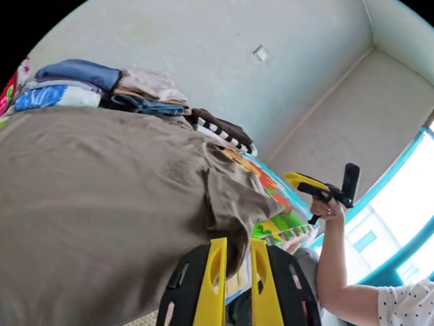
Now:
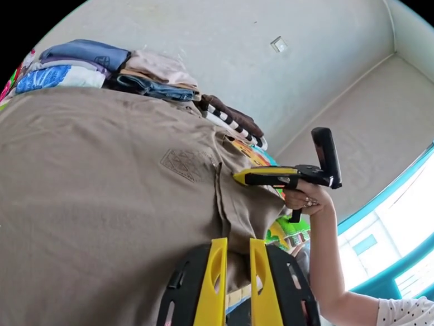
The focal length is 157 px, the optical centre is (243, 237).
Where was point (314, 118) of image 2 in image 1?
[301, 121]
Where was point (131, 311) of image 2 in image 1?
[137, 294]
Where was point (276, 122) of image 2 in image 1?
[264, 128]
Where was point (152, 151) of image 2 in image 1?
[150, 163]
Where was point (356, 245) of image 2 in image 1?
[356, 243]
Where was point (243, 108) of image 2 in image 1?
[232, 118]
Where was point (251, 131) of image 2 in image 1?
[240, 139]
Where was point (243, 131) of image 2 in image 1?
[233, 140]
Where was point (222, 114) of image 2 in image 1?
[212, 125]
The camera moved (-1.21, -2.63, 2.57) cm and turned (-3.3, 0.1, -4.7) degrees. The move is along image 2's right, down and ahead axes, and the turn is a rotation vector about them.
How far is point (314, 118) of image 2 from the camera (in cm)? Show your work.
Same point in image 1: (301, 121)
Lens distortion: too large to triangulate
Depth ~ 150.3 cm
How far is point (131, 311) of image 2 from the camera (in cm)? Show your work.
Same point in image 1: (137, 294)
Lens distortion: too large to triangulate
Depth ~ 11.8 cm
